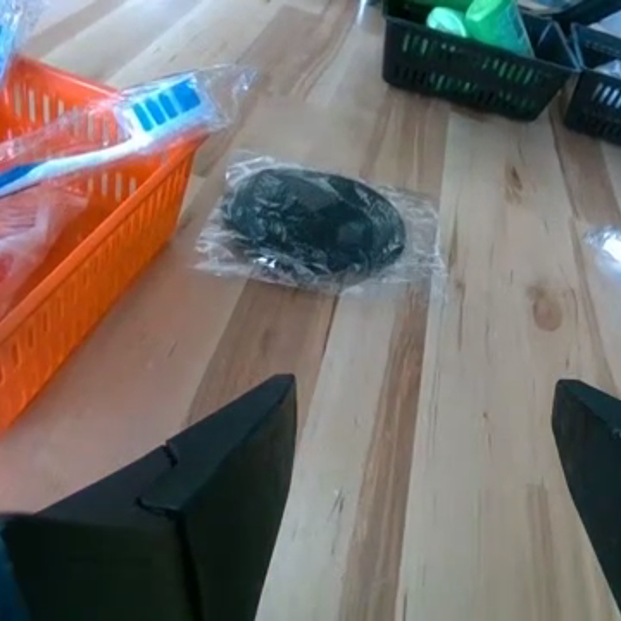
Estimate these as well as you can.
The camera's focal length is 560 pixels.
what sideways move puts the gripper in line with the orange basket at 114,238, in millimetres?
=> left: 104 mm
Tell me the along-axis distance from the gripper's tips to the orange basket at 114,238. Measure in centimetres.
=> 10.0 cm
